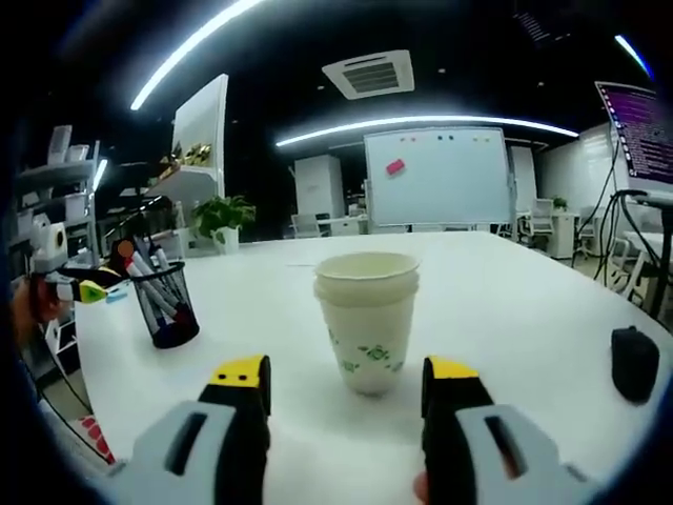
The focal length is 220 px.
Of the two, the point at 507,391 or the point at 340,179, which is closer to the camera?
the point at 507,391

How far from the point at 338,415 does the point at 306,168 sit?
656.0 centimetres

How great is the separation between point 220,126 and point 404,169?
1300 millimetres

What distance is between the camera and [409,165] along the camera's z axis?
1.23 m

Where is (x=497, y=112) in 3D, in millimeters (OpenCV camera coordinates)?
(2936, -2722, 2865)

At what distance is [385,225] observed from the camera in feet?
4.44

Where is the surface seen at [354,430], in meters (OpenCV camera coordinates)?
(0.006, 0.117, 0.110)

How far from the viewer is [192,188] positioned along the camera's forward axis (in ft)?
4.25

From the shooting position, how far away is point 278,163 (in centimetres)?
555.7

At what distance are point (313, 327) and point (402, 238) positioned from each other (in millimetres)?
754

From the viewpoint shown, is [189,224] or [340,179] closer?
[189,224]

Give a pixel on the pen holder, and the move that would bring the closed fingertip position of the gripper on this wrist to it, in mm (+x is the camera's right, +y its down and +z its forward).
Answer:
[168,306], offset (-231, 12, 75)

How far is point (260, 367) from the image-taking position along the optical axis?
8.5 centimetres

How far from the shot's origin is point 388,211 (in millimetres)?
1333

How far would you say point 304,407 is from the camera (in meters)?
0.13

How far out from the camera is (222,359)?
192 mm

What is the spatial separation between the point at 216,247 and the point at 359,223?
2.55m

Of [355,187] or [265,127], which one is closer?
[265,127]
